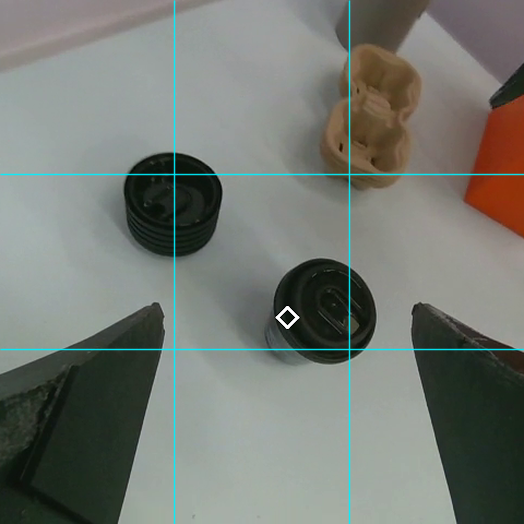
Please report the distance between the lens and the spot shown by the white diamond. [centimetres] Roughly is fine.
about 34 centimeters

